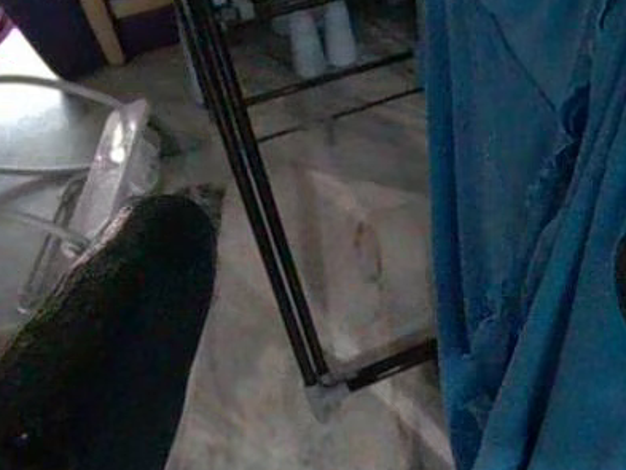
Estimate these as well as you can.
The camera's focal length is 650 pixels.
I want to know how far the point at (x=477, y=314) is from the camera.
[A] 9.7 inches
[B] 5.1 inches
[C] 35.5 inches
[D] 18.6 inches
[D]
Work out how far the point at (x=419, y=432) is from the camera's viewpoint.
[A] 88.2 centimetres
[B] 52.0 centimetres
[A]
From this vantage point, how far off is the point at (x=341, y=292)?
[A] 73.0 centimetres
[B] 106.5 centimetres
[B]
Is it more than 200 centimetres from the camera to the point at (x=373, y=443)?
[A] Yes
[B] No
[B]
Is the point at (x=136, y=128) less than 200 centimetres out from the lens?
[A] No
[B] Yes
[B]
